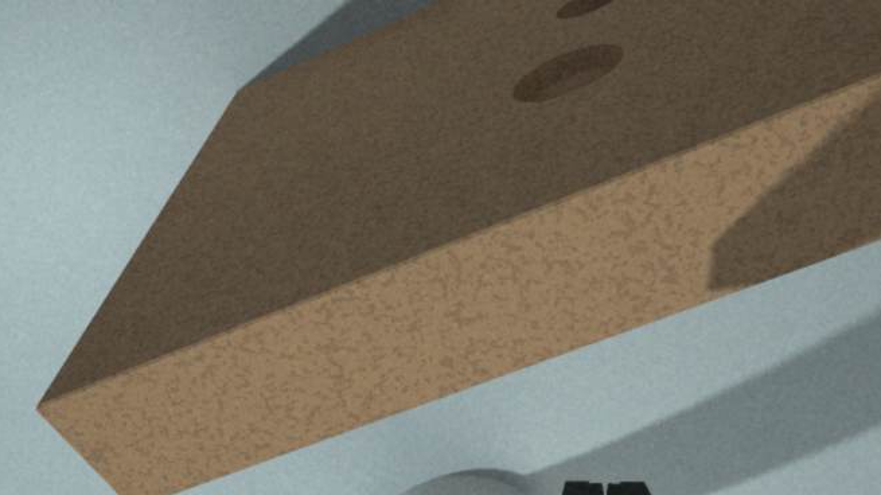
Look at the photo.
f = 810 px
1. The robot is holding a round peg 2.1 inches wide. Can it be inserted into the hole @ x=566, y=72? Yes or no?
No.
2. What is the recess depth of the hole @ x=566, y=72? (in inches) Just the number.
0.2
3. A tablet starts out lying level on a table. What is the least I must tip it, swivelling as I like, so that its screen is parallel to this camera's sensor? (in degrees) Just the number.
29
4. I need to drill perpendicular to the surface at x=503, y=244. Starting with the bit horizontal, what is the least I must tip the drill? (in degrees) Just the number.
90
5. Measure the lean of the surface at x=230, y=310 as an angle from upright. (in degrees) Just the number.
0
